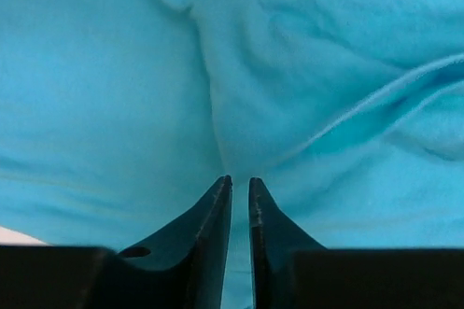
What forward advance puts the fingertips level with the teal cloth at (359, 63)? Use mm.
about 55 millimetres
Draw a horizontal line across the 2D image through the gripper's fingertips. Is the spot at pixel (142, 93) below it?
no
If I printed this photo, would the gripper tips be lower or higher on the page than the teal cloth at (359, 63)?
lower
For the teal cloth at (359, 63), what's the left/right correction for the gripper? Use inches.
2.1 inches to the right
